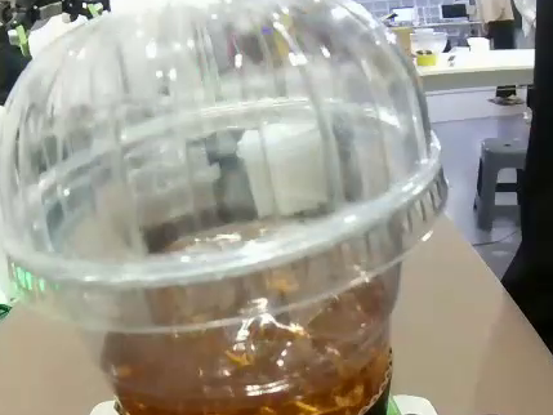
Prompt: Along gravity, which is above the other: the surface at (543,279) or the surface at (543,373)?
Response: the surface at (543,279)

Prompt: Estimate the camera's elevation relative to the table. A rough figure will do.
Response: roughly 27 cm

